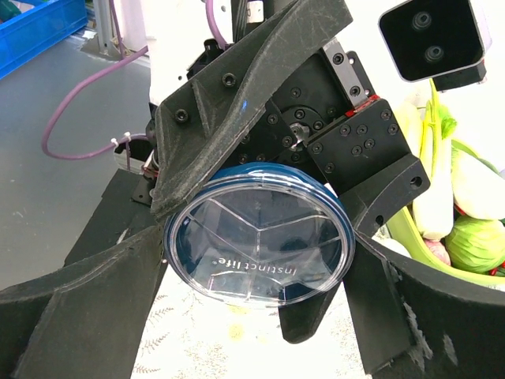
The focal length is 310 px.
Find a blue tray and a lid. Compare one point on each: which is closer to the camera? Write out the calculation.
Blue tray: at (32, 31), depth ~ 61.0 cm
Lid: at (263, 238), depth ~ 11.9 cm
Depths: 11.9 < 61.0
Closer: lid
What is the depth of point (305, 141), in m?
0.174
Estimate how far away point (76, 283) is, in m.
0.080
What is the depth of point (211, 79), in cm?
14.9
